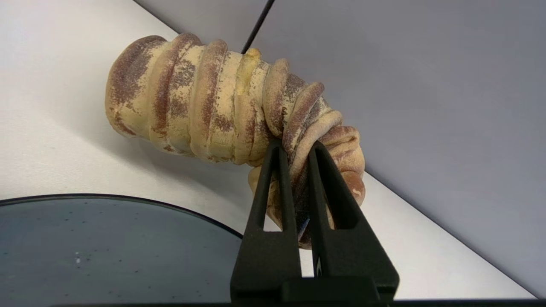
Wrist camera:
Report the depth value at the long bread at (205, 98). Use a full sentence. The scene depth at the long bread at (205, 98) is 4.1 inches.
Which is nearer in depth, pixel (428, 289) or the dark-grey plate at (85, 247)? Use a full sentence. Looking at pixel (428, 289) and the dark-grey plate at (85, 247), what sits nearer the lens is the dark-grey plate at (85, 247).
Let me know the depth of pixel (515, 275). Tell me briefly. Pixel (515, 275) sits 10.3 inches from the camera.
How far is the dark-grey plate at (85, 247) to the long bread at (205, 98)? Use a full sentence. The real-world distance between the dark-grey plate at (85, 247) and the long bread at (205, 98) is approximately 3.0 inches.
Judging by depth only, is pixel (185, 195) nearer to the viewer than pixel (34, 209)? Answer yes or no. no
